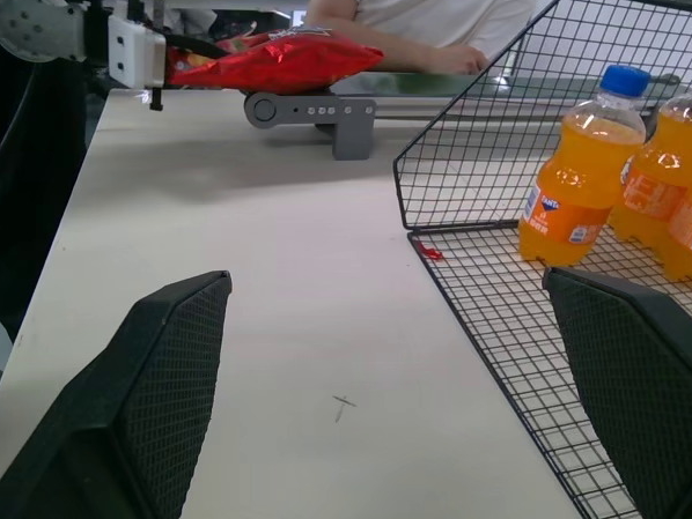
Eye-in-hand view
How far into the scene is the bag @ (281,64), counting from the camera in centimetres? Digits only. (Use "can't see it" if it's out of view.) -> 44.5
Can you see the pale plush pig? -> no
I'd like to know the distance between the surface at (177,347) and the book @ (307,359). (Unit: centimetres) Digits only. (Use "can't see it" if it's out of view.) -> can't see it
